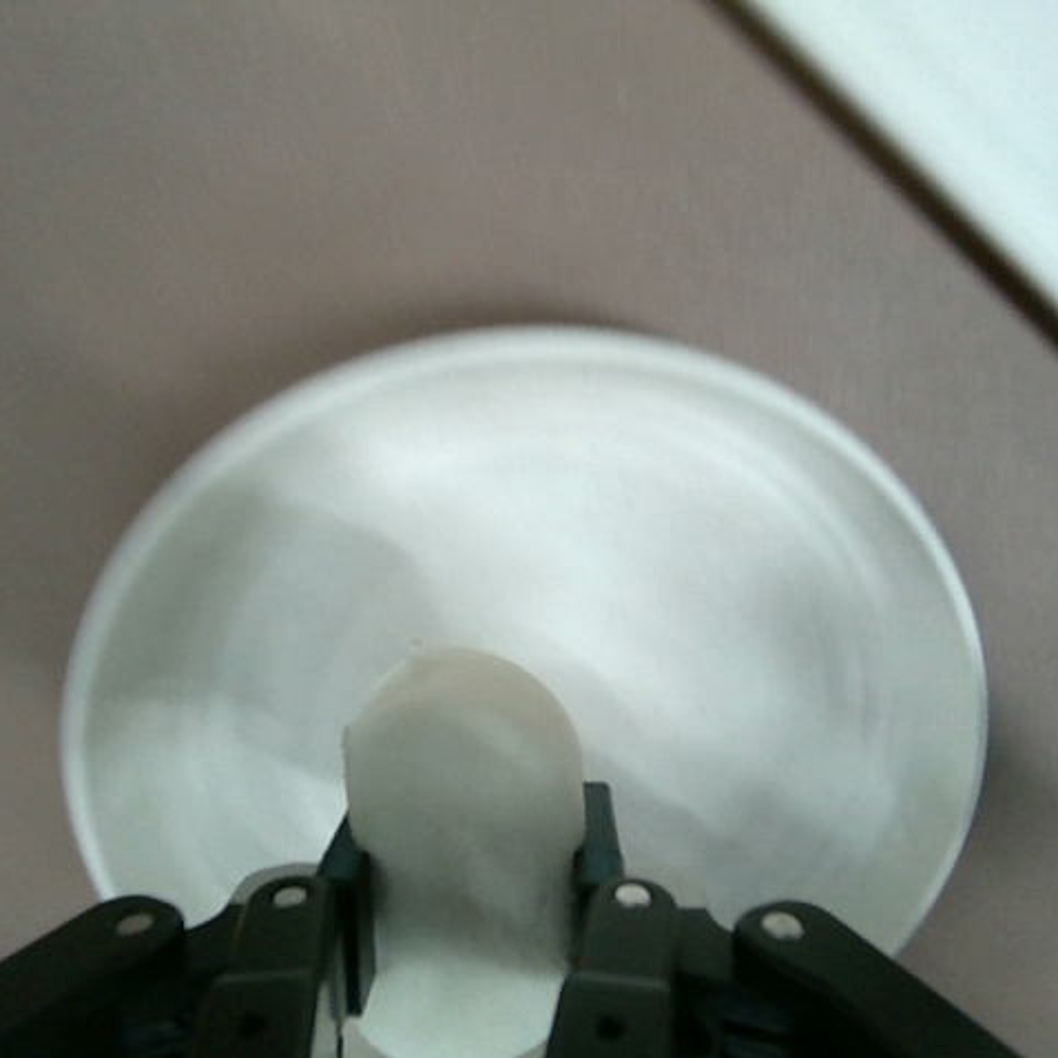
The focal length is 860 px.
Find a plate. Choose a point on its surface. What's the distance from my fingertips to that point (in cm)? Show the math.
Where the fingertips would meet: pixel (482, 865), depth ≈ 16.4 cm
Plate: pixel (609, 510), depth ≈ 15.4 cm
Forward = object depth − fingertip depth = 15.4 − 16.4 = -1.0 cm
Right of the fingertips ≈ 2.4 cm
Down from the fingertips ≈ -6.8 cm
Distance = √(forward² + right² + down²) = √((-1.0)² + 2.4² + (-6.8)²) = 7.3 cm
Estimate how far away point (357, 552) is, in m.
0.16
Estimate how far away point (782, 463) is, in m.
0.15
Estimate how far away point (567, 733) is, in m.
0.13
